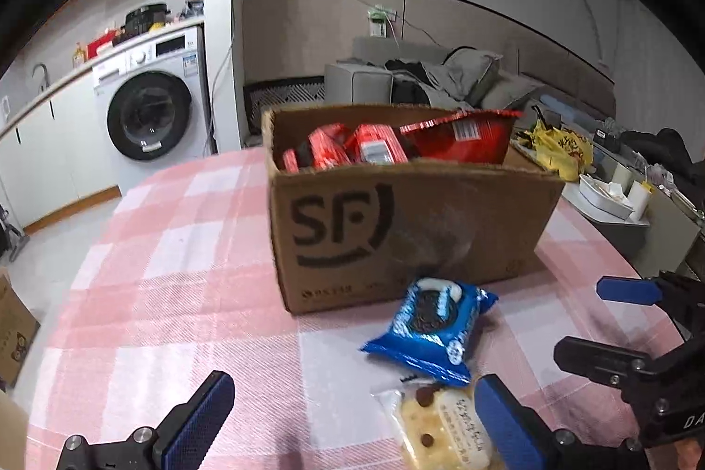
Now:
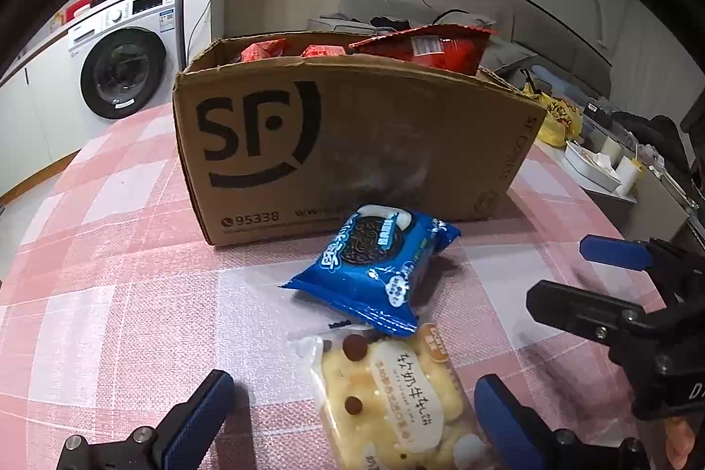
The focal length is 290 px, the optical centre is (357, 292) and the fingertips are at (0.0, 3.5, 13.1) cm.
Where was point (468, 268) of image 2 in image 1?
[503, 323]
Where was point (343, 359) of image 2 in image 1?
[417, 406]
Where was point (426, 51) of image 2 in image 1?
[465, 135]
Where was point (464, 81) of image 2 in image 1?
[502, 173]
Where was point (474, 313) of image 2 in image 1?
[509, 361]
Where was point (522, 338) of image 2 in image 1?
[547, 378]
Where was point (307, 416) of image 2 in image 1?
[388, 452]
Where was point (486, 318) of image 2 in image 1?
[519, 364]
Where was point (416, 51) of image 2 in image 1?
[457, 136]
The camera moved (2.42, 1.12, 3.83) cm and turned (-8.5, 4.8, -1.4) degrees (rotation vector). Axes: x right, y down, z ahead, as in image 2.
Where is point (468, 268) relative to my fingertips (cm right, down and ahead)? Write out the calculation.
Same point in image 1: (503, 323)
Lens distortion: too large to triangulate
Depth by eye ~ 17.5 cm
Right of the camera ~ 7.0 cm
Down from the camera ~ -1.5 cm
Offset = (right, down, depth) - fingertips = (7.0, -1.5, 17.5) - (0.0, 3.5, 13.1) = (7.0, -5.0, 4.4) cm
Would closing now pinch that exact spot? no
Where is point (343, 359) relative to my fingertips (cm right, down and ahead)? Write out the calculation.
Same point in image 1: (417, 406)
Lens distortion: too large to triangulate
Depth by eye ~ 12.6 cm
Right of the camera = (x - centre x) * depth / focal length = (343 - 357) * 12.6 / 290 = -0.6 cm
Down from the camera = (y - centre y) * depth / focal length = (359 - 292) * 12.6 / 290 = 2.9 cm
Offset = (right, down, depth) - fingertips = (-0.6, 2.9, 12.6) - (0.0, 3.5, 13.1) = (-0.6, -0.6, -0.5) cm
Would closing now pinch that exact spot? yes
